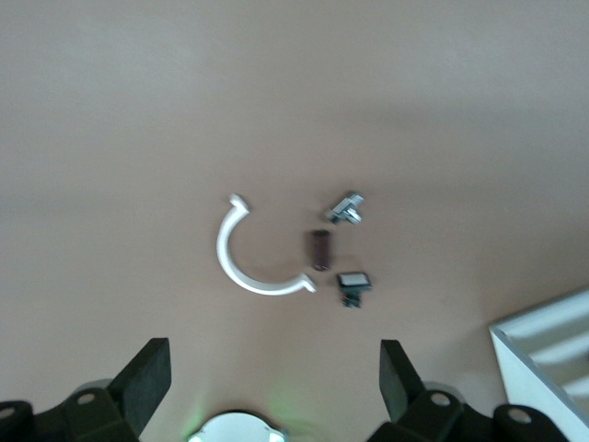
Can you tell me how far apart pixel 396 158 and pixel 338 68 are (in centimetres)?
15.6

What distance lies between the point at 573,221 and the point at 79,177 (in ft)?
2.60

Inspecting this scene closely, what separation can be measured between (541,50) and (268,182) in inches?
16.88

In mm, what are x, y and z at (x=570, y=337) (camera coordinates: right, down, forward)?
(454, 187, 589)

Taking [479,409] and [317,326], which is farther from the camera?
[479,409]

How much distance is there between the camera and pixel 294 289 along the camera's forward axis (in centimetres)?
59.2

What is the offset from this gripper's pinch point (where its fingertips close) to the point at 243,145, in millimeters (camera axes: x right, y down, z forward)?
(-67, -177, 349)

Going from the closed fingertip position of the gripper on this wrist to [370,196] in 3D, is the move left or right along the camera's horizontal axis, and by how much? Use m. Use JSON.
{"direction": "right", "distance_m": 0.124}

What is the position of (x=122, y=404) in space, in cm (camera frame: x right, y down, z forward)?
(-5.6, 5.8, 11.3)

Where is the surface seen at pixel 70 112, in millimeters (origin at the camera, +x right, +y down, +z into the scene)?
(-309, -153, 481)

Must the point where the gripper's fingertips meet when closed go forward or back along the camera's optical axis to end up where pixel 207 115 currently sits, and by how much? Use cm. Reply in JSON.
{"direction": "forward", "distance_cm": 33.1}

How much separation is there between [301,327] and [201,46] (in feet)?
1.54

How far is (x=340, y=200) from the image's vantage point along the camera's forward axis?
554mm

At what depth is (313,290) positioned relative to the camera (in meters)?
0.60

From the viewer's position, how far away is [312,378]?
0.68 meters

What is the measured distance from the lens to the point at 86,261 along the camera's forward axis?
0.56 meters

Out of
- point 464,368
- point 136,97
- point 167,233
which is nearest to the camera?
point 136,97

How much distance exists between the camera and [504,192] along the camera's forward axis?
22.43 inches

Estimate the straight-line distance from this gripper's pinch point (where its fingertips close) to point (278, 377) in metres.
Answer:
0.56

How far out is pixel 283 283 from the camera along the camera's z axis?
599mm

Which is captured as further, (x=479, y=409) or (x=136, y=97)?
(x=479, y=409)

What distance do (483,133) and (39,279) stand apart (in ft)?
2.40

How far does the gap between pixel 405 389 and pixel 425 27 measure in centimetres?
50.0

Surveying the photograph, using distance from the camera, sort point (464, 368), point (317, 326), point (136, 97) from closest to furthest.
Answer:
point (136, 97), point (317, 326), point (464, 368)

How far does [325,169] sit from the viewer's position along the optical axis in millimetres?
535

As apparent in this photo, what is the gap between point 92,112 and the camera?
483mm
